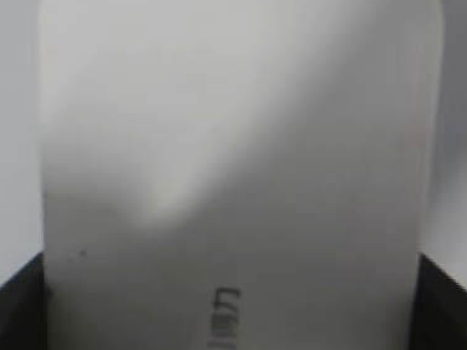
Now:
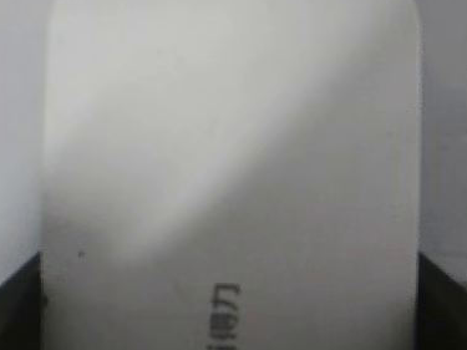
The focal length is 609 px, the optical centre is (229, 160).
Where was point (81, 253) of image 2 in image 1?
moved
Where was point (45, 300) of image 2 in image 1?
on the gripper
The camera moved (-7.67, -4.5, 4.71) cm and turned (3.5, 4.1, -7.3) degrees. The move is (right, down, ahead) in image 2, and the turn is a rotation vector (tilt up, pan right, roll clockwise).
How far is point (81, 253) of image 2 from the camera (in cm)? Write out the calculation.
In image 1: it moved, so can't triangulate
Estimated depth ≈ 9.9 cm
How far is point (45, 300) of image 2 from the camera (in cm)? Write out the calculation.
In image 1: it moves with the camera, so can't triangulate
Estimated depth ≈ 10.0 cm
